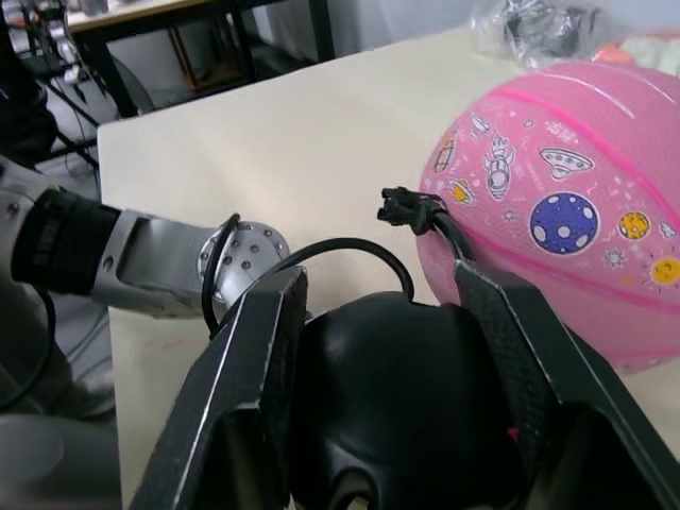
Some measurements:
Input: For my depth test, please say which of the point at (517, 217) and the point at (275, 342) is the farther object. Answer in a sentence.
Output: The point at (517, 217) is more distant.
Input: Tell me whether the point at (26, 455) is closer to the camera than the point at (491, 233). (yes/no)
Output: No
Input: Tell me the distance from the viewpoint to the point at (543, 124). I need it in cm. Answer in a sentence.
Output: The camera is 19.3 centimeters from the point at (543, 124).
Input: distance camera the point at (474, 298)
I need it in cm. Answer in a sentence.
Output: Its depth is about 8.9 centimeters.
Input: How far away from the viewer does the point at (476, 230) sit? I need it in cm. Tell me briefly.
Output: 20.3 centimeters.
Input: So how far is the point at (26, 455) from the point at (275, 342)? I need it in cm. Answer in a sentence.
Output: I get 39.3 centimeters.
